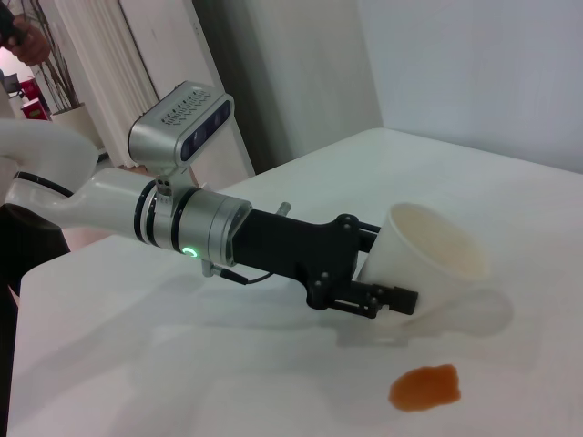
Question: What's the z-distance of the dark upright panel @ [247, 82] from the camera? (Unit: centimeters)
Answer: Approximately 184.9 cm.

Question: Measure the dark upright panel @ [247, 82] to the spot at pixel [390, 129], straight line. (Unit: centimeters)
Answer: Approximately 107.4 cm.

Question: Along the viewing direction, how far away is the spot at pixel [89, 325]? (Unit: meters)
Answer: Approximately 0.572 m.

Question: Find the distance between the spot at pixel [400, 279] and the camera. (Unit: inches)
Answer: Approximately 15.1 in.

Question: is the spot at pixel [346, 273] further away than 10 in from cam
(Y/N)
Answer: Y.

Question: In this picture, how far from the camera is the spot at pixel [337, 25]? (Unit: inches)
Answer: Approximately 47.8 in.

